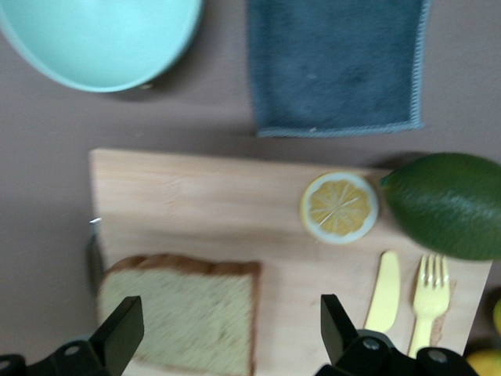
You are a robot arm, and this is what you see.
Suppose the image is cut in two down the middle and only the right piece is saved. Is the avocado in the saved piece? yes
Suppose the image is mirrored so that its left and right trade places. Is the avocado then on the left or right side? left
